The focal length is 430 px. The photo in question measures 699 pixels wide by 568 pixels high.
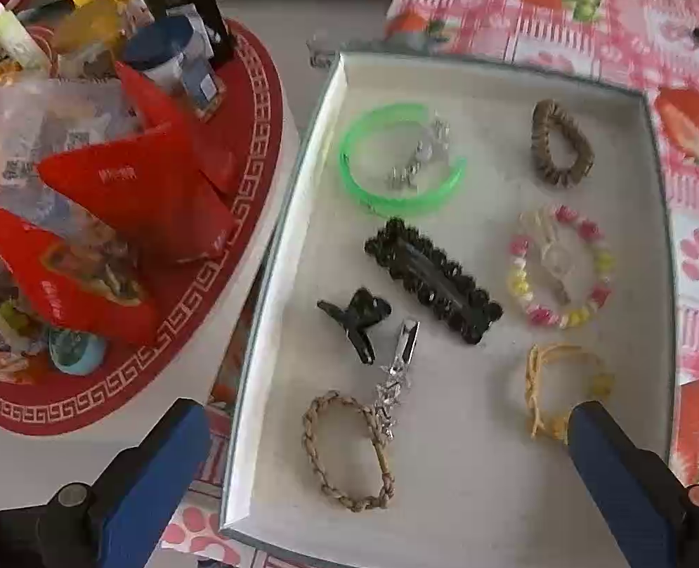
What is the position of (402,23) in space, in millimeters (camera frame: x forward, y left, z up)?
(311, -40, 216)

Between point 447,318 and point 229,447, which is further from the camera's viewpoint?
point 447,318

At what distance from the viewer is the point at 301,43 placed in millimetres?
1027

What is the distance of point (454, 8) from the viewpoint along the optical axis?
31.1 centimetres

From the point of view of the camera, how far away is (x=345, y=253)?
241 mm

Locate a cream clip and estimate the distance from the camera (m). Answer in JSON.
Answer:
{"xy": [553, 249], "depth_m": 0.222}

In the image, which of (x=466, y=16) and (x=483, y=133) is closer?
(x=483, y=133)

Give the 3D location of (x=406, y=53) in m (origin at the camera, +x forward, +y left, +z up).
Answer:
(0.252, -0.035, 0.150)

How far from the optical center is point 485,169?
0.245m

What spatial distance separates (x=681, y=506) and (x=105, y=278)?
1.526 ft

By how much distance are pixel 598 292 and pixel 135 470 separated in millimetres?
228

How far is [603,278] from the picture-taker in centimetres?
21.2

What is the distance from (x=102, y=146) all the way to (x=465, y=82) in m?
0.294

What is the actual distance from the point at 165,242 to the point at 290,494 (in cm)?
31.1

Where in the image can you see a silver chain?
(419, 157)

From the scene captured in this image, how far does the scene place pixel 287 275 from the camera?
23.2 cm

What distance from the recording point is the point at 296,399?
8.68 inches

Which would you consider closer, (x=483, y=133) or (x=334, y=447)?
(x=334, y=447)

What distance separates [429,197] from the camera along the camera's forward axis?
0.234m
